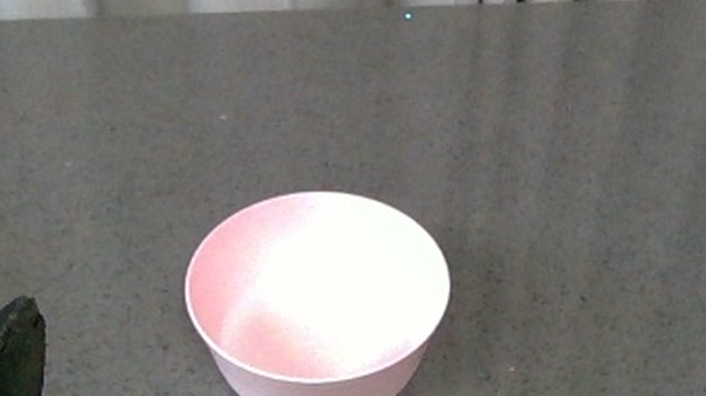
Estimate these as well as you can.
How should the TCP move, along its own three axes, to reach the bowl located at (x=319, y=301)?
0.9 centimetres to the left, 22.5 centimetres down, 26.0 centimetres forward
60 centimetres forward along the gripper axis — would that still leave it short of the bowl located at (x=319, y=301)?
nope
